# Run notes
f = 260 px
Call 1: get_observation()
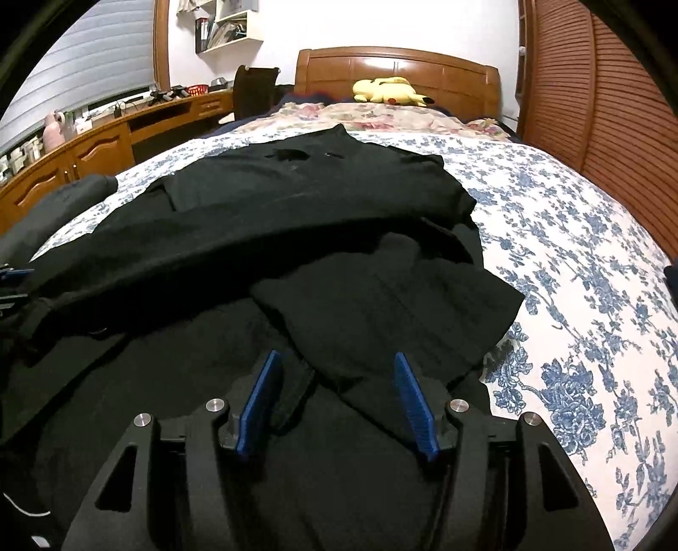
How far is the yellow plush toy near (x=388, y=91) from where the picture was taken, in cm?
Looks like 121.5 cm.

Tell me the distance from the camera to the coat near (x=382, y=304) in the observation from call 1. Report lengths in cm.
12.9 cm, roughly.

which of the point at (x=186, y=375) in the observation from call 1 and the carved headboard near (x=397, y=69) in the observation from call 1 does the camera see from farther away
My answer is the carved headboard near (x=397, y=69) in the observation from call 1.

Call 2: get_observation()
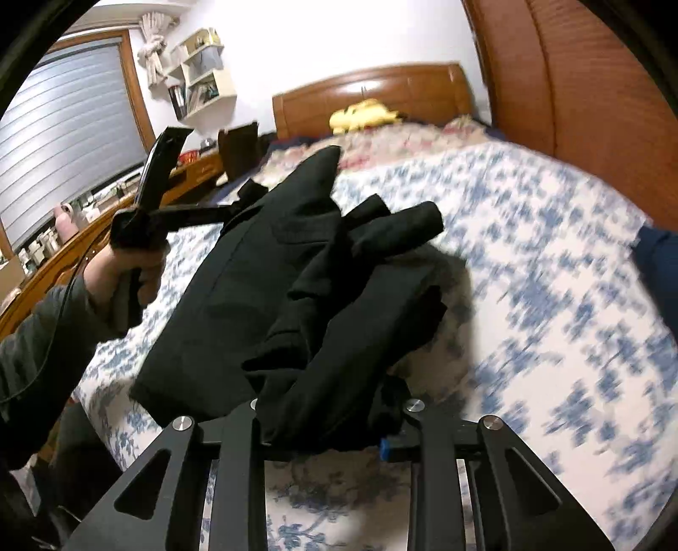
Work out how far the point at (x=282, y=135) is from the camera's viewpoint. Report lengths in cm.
About 166.1 cm from the camera.

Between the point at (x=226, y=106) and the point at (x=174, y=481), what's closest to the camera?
Looks like the point at (x=174, y=481).

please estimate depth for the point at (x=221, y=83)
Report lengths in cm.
The point at (x=221, y=83) sits about 147.0 cm away.

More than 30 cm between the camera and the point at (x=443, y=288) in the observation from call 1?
no

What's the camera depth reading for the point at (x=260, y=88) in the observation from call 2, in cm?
About 151.2 cm from the camera.

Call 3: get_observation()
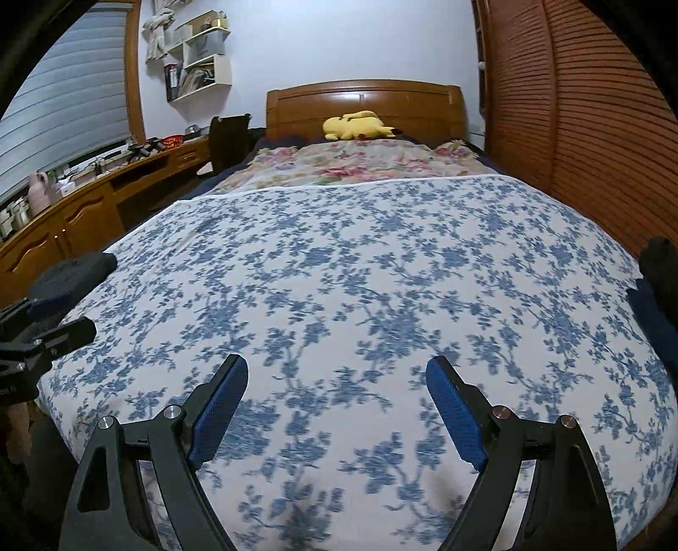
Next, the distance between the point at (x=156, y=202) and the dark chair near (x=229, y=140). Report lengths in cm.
I get 59.1 cm.

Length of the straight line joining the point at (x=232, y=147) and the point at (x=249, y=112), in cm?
Roughly 60.4 cm.

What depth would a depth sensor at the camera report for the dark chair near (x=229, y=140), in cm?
Around 127.4 cm.

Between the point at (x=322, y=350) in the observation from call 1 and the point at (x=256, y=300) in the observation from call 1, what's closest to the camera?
The point at (x=322, y=350) in the observation from call 1 is closer to the camera.

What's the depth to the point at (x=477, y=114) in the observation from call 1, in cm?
Around 122.3 cm.

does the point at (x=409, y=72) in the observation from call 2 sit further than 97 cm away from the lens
yes

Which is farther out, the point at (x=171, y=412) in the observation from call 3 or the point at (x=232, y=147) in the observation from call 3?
The point at (x=232, y=147) in the observation from call 3 is further.

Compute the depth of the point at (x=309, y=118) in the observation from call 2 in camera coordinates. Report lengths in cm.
I'd say 157.2 cm.

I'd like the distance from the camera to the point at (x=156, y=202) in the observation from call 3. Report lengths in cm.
127.7 cm, roughly.

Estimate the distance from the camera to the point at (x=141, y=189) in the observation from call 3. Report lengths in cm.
The depth is 111.6 cm.

